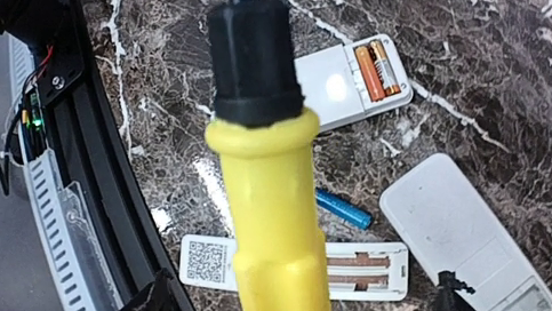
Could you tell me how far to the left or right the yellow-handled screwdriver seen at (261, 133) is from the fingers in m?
Left by 0.006 m

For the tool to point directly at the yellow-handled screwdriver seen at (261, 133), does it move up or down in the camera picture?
Up

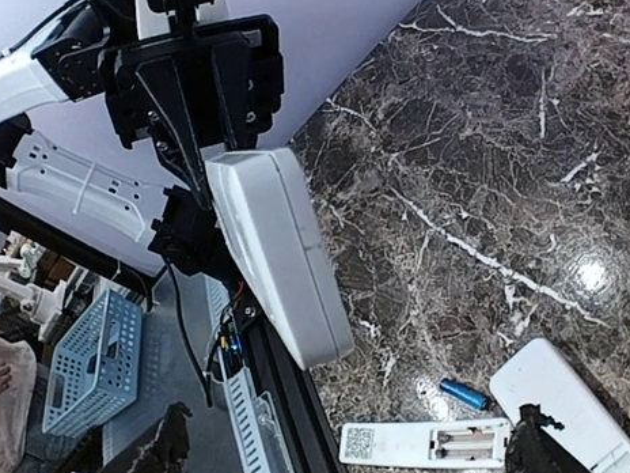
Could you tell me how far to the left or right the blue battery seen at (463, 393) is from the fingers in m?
Right by 0.088 m

